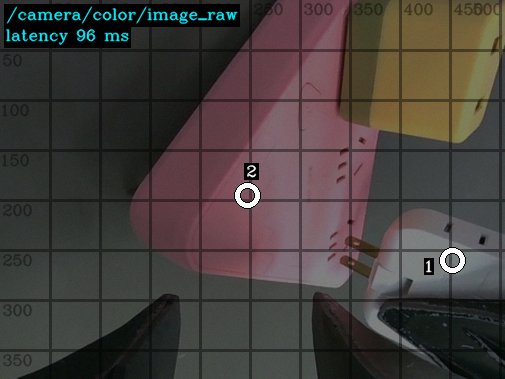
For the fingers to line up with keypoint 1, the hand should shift 7.9 centimetres to the right.
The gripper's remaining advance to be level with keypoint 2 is 2.0 centimetres.
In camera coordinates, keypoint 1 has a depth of 15.9 centimetres.
